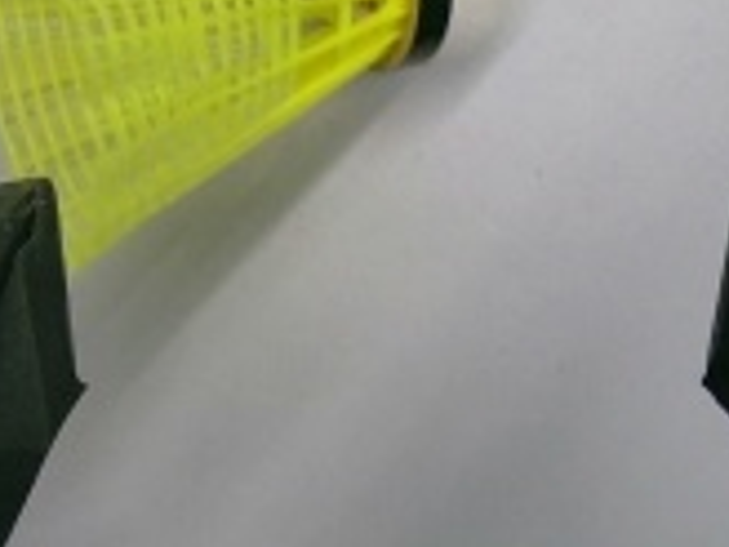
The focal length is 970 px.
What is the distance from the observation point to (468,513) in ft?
0.620

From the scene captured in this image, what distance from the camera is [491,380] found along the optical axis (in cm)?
18.5

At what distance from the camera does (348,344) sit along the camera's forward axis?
0.581ft

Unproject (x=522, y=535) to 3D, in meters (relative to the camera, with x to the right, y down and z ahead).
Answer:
(0.032, 0.053, 0.193)

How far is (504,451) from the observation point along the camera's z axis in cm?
18.9

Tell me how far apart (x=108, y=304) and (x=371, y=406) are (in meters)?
0.051

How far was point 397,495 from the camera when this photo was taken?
18.4cm

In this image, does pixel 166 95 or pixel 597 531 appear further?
pixel 597 531

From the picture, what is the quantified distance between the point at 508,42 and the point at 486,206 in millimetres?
30

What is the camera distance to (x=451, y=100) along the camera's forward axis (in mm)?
174

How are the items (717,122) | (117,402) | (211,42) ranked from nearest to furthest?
1. (211,42)
2. (117,402)
3. (717,122)

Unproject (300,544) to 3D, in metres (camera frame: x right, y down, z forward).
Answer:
(-0.012, 0.051, 0.181)

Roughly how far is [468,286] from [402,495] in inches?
1.66

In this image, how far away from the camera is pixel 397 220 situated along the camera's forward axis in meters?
0.175

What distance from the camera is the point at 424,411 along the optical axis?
18.3cm

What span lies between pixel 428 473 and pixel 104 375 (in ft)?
0.210

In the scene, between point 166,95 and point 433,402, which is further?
point 433,402

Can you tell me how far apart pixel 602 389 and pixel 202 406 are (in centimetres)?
7.9

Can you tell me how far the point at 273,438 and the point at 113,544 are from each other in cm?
3.4

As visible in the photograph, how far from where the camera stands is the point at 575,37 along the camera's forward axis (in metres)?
0.179

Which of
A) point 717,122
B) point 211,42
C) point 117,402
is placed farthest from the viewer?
point 717,122

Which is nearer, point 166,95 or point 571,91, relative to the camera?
point 166,95

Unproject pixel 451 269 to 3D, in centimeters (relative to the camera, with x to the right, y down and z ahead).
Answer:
(1.6, -0.1, 18.0)
